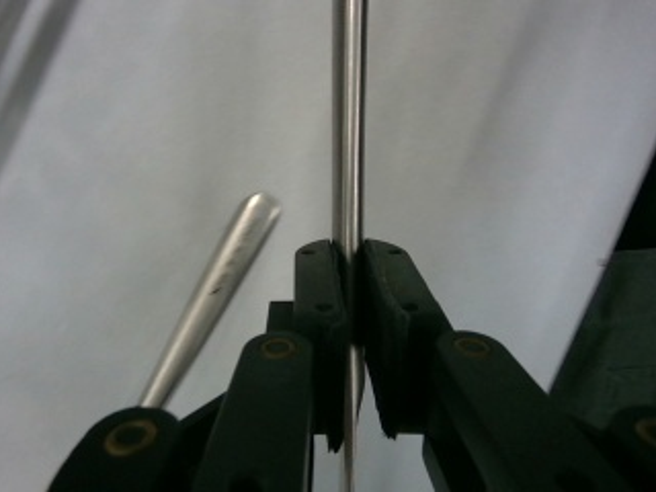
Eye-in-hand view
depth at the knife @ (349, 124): 8.8 cm
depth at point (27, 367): 14.3 cm
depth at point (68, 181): 14.3 cm
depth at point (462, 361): 6.4 cm
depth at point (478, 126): 17.0 cm
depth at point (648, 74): 18.3 cm
